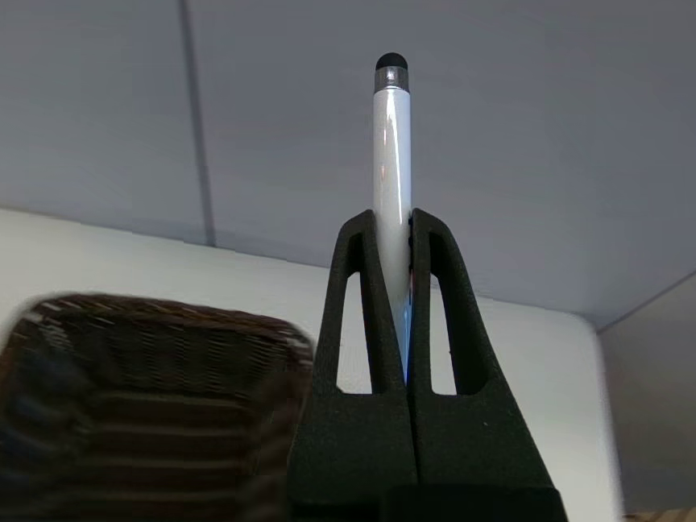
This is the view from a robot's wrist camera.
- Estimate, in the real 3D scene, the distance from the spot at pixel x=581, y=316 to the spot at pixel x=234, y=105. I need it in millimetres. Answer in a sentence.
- I'd say 403 mm.
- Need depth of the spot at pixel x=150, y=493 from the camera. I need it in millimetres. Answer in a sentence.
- It's roughly 372 mm from the lens.
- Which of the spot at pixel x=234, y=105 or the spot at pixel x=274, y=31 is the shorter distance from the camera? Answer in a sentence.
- The spot at pixel x=274, y=31 is the nearer one.
